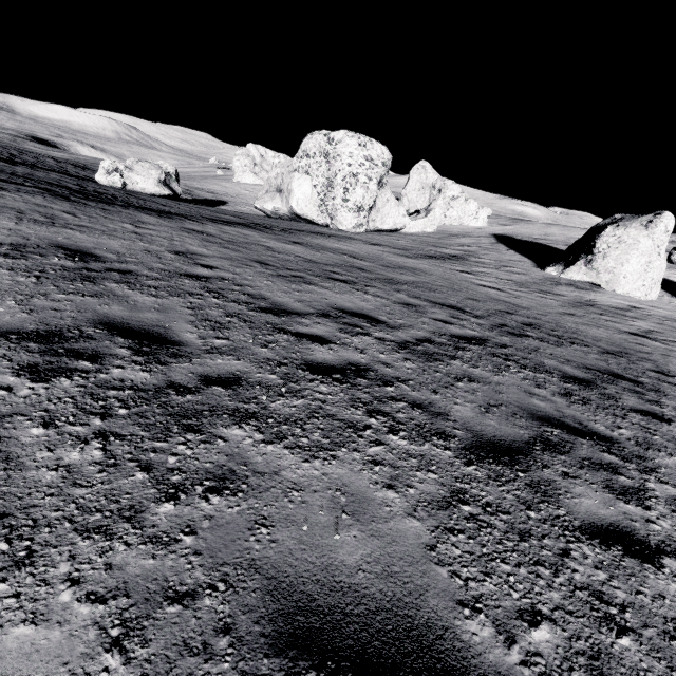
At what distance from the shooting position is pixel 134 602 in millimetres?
1665

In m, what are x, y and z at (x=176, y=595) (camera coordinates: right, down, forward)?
(-0.83, 1.32, 1.73)

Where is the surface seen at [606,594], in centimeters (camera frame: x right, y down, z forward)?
(185, 176, 233)

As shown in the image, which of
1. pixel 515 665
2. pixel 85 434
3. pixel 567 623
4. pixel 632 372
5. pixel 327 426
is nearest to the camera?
pixel 515 665

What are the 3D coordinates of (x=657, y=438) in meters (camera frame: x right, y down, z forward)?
(4.64, 1.46, 4.91)

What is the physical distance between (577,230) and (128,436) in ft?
163

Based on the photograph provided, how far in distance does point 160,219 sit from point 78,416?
1225 cm

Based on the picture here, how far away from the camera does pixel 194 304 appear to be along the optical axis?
5520 mm

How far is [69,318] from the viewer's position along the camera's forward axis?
164 inches

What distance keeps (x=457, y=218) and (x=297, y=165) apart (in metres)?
22.3

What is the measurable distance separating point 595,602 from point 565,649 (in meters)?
0.52

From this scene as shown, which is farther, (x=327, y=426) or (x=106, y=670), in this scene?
(x=327, y=426)

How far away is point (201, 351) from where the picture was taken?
163 inches

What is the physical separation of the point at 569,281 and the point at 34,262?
24557 millimetres

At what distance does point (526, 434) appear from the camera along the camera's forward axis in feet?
13.4

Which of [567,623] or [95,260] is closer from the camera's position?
[567,623]

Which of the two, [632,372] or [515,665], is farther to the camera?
[632,372]

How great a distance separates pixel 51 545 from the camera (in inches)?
71.5

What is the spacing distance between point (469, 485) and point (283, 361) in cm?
254

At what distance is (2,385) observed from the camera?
2852 millimetres

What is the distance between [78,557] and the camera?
5.89 feet

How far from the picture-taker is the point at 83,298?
4789mm

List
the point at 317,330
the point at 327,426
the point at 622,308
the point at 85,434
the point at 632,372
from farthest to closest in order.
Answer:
1. the point at 622,308
2. the point at 632,372
3. the point at 317,330
4. the point at 327,426
5. the point at 85,434
